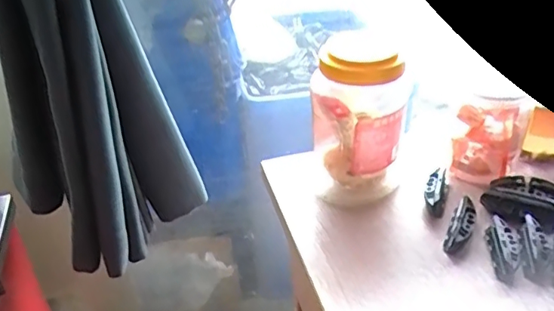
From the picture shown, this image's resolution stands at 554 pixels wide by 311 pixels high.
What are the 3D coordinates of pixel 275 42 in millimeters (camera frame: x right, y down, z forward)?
(-3, -307, 1475)

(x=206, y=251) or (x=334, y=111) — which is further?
(x=206, y=251)

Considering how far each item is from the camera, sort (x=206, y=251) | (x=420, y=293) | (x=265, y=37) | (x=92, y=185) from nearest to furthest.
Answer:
(x=420, y=293), (x=92, y=185), (x=206, y=251), (x=265, y=37)

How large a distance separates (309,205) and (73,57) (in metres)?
0.287

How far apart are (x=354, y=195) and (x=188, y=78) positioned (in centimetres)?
41.7

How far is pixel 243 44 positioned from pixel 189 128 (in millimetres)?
568

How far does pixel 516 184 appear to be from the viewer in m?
0.595

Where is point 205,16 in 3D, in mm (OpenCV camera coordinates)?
(-119, -231, 902)

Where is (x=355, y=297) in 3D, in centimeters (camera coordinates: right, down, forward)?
(7.0, 12.6, 48.3)

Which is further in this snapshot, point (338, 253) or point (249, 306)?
point (249, 306)

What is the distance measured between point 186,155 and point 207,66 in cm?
30.7

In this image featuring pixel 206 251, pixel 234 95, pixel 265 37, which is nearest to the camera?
pixel 234 95

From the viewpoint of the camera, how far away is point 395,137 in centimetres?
56.6

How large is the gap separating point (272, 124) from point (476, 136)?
651 millimetres

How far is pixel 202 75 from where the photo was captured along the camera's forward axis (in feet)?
3.052

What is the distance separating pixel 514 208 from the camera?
54.8cm

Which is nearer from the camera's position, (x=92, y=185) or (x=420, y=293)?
(x=420, y=293)

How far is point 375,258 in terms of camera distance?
53.4cm

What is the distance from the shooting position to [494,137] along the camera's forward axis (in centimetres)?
59.2

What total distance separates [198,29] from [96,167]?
391 millimetres

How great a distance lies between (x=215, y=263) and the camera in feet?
4.214

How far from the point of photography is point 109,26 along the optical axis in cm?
55.0

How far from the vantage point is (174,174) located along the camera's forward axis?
67.4 cm
